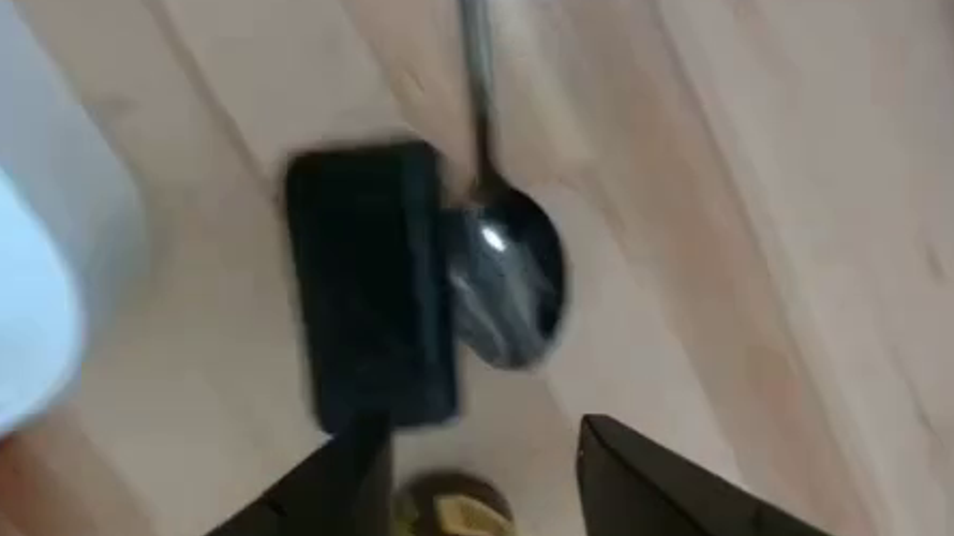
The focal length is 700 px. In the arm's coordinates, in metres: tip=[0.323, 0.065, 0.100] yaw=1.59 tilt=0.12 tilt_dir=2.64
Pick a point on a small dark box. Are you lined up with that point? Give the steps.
Small dark box: pixel (371, 309)
Where the gripper would land: (468, 375)
Offset right in the picture ≈ -0.019 m
Offset up in the picture ≈ 0.014 m
Picture right, in the arm's axes = (cos(yaw), sin(yaw)) = (cos(1.59), sin(1.59)) = (-0.019, 1.000)
Picture up, in the arm's axes = (-sin(yaw), cos(yaw)) = (-1.000, -0.019)
Move = offset right · picture right + offset up · picture up = -0.019 · (-0.019, 1.000) + 0.014 · (-1.000, -0.019) = (-0.014, -0.019) m
New position = tip + move = (0.323, 0.065) + (-0.014, -0.019) = (0.309, 0.046) m
Length of the move = √((-0.014)² + (-0.019)²) = 0.024 m
Lined up (within 0.02 m)? 0.024 ≥ 0.02, so no
